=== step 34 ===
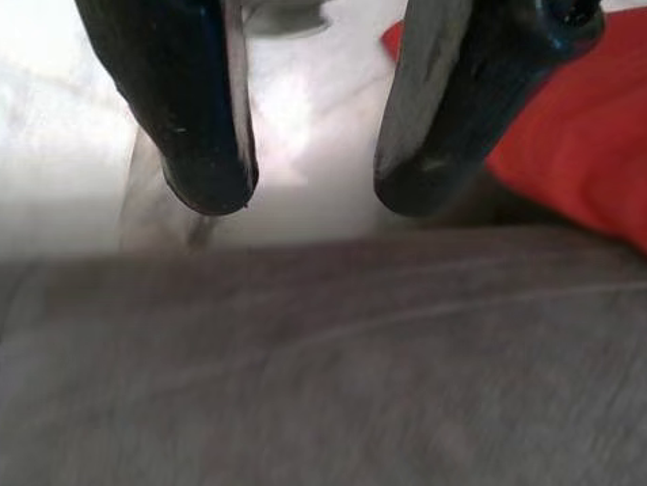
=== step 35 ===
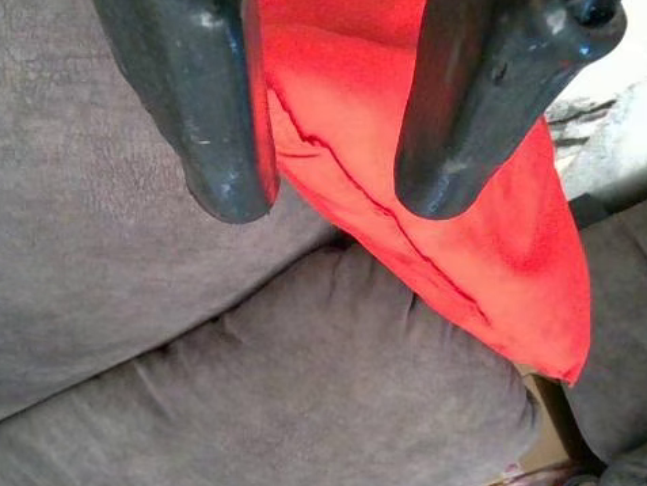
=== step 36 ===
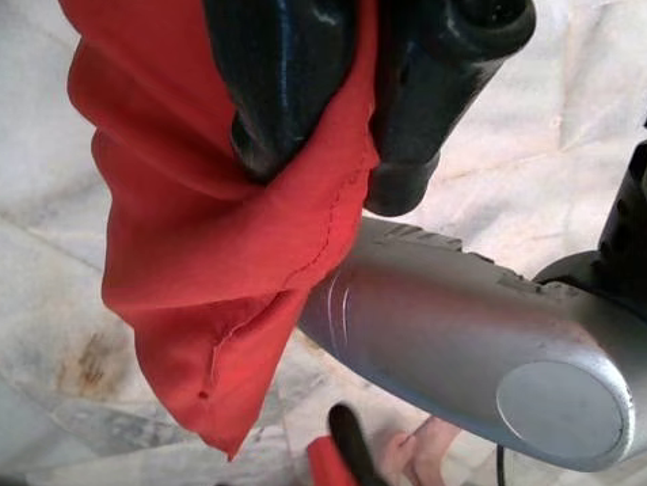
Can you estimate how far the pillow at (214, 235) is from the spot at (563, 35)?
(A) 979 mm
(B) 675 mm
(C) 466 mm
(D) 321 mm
A

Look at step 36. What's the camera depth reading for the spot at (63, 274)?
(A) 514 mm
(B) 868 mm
B

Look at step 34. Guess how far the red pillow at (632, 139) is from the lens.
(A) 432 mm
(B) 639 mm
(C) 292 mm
C

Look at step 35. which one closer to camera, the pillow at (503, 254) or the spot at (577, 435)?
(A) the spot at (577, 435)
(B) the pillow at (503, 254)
B

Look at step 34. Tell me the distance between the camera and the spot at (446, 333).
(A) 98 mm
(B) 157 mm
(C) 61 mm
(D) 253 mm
D

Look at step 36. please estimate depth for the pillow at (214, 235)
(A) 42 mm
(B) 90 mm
B

